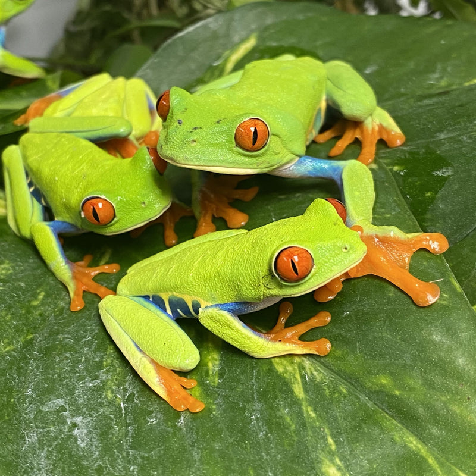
[INFO] estimated 3D distance, the red-eyed tree frog at pixel column 280, row 141 to the spot at pixel column 246, row 251 (centimetres): 2.6
[INFO] depth at the red-eyed tree frog at pixel column 280, row 141 (centimetres): 14.3
[INFO] 3D distance between the spot at pixel column 475, row 337 and the spot at pixel column 48, row 258 (centimetres): 8.9
[INFO] the spot at pixel column 246, row 251 camera depth (centimetres): 13.1
[INFO] deeper object, the spot at pixel column 475, row 337 vs the spot at pixel column 48, row 258: spot at pixel column 48, row 258
